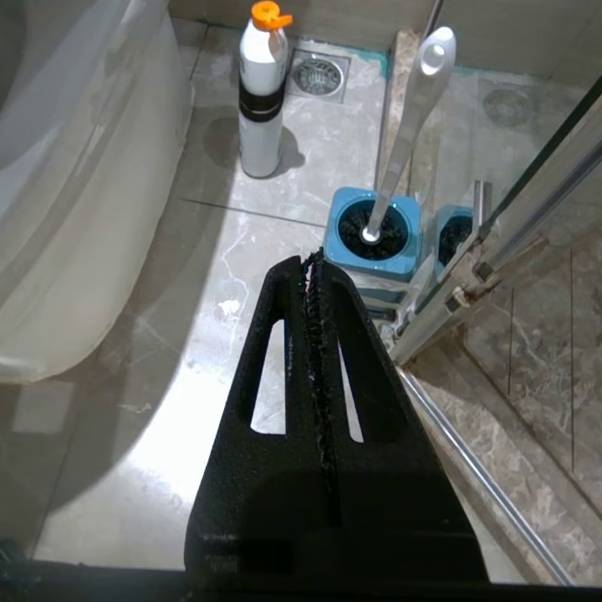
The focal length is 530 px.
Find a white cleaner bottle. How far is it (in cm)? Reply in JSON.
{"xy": [262, 47], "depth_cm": 60.1}
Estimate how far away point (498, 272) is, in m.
0.402
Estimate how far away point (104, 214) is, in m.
0.627
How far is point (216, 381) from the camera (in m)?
0.707
